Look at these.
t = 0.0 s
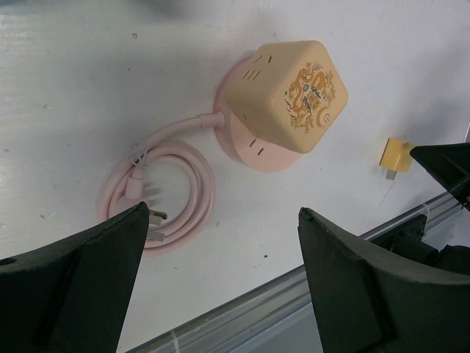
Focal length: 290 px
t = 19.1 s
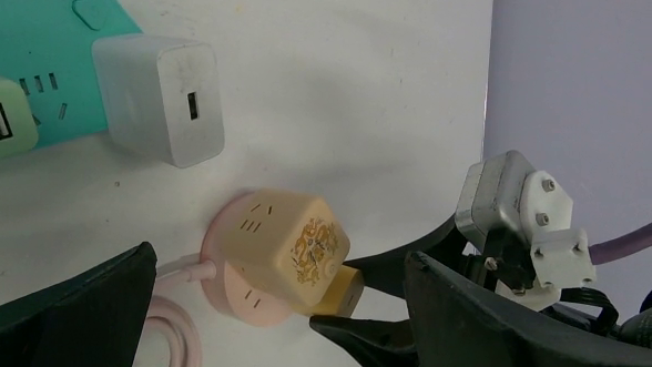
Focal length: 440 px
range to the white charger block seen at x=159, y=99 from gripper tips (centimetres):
8.9
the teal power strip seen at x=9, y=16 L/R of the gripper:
left
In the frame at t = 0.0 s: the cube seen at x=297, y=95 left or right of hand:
right
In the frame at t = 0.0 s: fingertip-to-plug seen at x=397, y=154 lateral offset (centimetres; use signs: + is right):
22.9
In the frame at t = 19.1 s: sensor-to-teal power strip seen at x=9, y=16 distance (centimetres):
17.8
